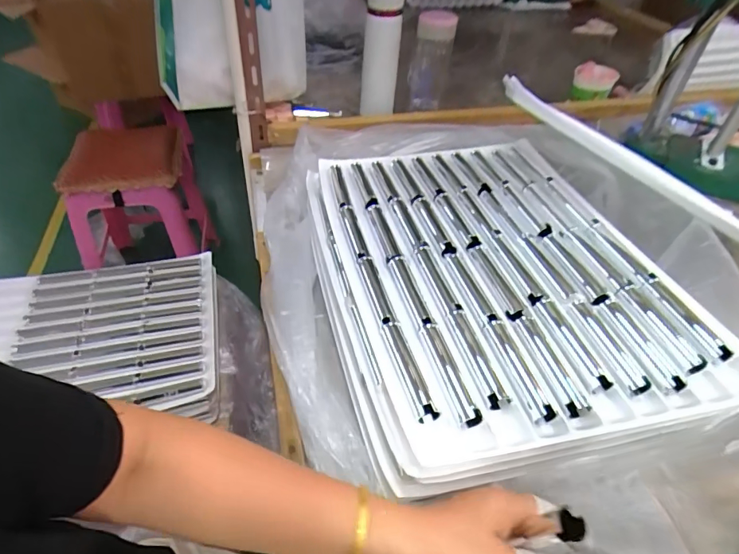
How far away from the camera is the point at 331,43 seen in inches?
47.31

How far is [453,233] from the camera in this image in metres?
0.514

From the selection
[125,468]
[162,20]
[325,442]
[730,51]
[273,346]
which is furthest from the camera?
[730,51]

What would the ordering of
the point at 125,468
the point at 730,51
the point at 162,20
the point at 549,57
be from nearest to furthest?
the point at 125,468 < the point at 162,20 < the point at 730,51 < the point at 549,57

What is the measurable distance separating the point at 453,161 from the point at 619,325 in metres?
0.320

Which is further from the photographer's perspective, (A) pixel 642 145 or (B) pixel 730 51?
(B) pixel 730 51

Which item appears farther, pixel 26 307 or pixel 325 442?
pixel 26 307

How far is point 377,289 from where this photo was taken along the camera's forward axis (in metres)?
0.451

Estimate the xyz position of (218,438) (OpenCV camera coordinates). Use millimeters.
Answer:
(-116, 123, 333)

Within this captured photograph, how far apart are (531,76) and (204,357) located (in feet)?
3.482

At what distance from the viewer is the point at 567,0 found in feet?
5.229

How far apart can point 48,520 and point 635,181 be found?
0.665 m

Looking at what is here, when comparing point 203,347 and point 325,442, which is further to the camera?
point 203,347

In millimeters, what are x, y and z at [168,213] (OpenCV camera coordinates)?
(-557, -175, 1193)

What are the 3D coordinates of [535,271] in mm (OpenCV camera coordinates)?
(169, -6, 481)

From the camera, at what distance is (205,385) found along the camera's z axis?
0.613 metres

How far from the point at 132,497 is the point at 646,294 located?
0.488 metres

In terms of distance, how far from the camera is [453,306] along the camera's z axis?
42.4cm

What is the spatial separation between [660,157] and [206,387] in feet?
2.877

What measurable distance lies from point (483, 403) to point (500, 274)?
15.6cm

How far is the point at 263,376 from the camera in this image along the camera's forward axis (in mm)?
785

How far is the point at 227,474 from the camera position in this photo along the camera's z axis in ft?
1.031

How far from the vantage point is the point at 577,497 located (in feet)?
1.225
